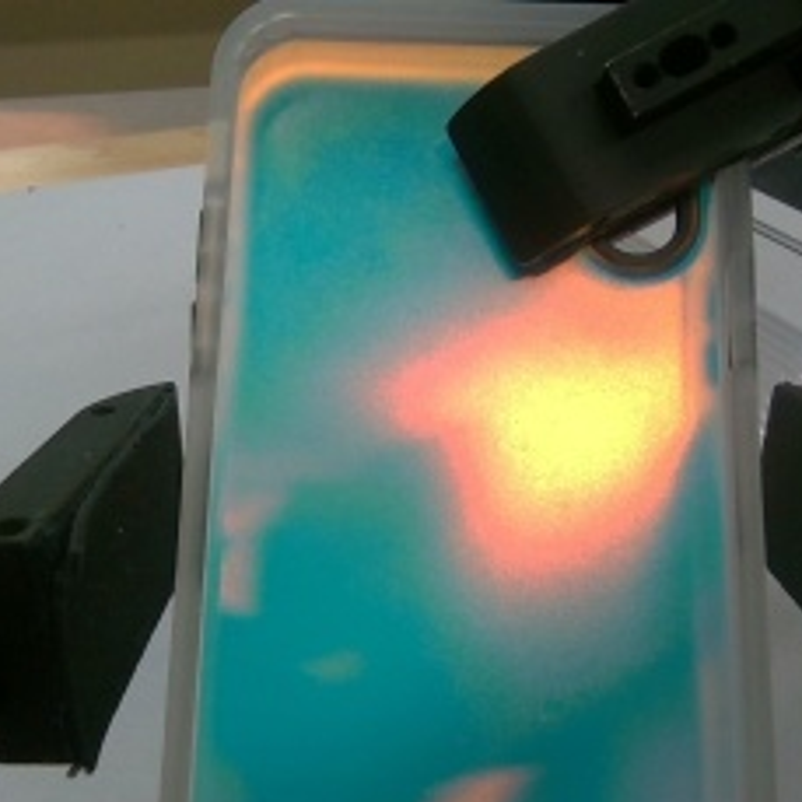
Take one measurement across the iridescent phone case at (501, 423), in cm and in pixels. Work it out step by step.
Actual size: about 6.5 cm
Edges: (190, 423), (754, 423)
Size in the image = 754 - 190 = 564 px
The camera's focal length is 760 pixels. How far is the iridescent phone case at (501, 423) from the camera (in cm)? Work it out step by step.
Depth = focal length * actual size / size in the image = 760 * 6.5 / 564 = 8.8 cm
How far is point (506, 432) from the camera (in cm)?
8.8
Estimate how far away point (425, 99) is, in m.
0.094
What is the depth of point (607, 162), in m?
0.093
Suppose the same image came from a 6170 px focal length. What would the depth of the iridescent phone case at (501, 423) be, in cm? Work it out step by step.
Depth = focal length * actual size / size in the image = 6170 * 6.5 / 564 = 71.1 cm
